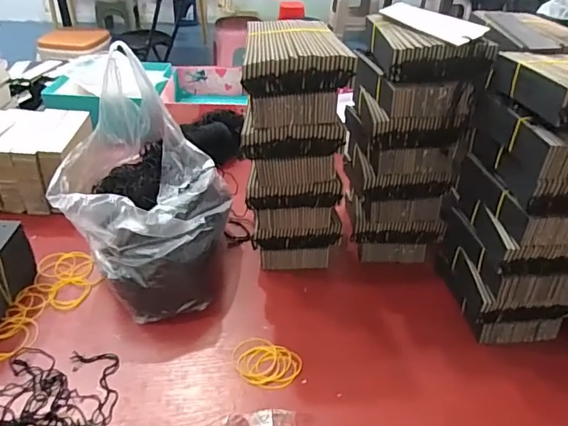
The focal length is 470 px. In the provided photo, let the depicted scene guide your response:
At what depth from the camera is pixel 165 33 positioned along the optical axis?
7.531 feet

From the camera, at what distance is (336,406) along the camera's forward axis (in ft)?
1.550

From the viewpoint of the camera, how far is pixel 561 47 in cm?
48.2

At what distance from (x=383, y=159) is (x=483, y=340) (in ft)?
0.765

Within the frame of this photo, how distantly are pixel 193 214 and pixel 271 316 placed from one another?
152mm

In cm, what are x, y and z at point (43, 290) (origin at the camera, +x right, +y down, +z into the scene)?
(-29.5, 9.6, 58.1)

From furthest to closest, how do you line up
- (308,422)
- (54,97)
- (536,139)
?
(54,97) > (308,422) > (536,139)

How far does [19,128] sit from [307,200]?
1.508ft

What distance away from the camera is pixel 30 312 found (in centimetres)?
55.4

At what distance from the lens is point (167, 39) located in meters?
2.353

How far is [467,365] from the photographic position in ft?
1.651

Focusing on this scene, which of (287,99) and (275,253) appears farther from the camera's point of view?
(275,253)

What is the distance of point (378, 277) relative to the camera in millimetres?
621

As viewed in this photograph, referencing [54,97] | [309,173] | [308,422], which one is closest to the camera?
[308,422]

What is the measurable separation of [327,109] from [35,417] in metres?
0.414

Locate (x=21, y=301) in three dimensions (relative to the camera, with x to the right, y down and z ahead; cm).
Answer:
(-31.5, 10.6, 56.7)

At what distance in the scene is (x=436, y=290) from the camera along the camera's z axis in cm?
59.4

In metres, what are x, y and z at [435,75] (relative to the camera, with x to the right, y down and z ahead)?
(0.158, -0.143, 0.492)

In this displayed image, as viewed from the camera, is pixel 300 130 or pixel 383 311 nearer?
pixel 300 130

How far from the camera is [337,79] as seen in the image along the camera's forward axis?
467 millimetres

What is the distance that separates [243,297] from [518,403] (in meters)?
0.320

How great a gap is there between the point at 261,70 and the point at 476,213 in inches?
11.13

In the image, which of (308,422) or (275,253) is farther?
(275,253)
